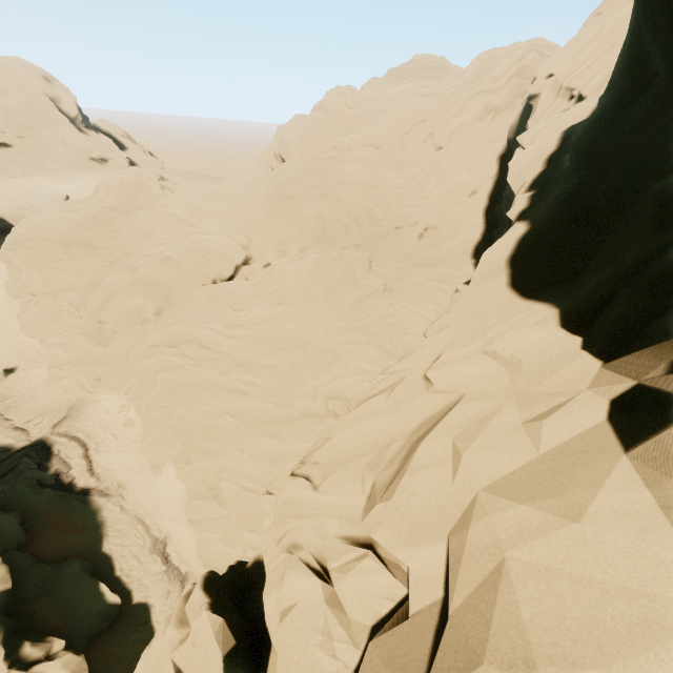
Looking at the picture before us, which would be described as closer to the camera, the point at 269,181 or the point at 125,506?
the point at 125,506

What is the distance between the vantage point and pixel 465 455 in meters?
4.47

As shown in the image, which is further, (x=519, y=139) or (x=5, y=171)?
(x=5, y=171)

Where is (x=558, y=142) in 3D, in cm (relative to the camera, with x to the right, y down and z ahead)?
(550, -480, 833)

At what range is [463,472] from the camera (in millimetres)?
4340

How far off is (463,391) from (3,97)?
105 metres

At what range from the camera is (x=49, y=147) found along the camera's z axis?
70250mm

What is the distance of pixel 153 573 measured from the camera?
64.2 feet

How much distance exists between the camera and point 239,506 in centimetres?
1880

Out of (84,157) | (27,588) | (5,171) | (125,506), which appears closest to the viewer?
(27,588)

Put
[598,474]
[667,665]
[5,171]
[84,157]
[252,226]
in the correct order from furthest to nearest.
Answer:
[84,157] → [5,171] → [252,226] → [598,474] → [667,665]

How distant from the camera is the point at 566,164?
7.55 metres

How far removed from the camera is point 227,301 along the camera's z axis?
24.8m

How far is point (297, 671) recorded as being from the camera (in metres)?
4.07

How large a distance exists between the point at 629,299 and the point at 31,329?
48.5 metres

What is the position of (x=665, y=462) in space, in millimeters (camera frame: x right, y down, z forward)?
(2890, 1105, 2959)

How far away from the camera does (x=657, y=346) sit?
3646 mm

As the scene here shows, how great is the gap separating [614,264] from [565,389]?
1.95 meters

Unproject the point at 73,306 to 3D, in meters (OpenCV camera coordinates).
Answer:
(-25.12, -2.86, 32.09)

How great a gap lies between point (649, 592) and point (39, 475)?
33147 millimetres

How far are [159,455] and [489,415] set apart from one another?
26.2 meters

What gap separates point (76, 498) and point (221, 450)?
1169 centimetres
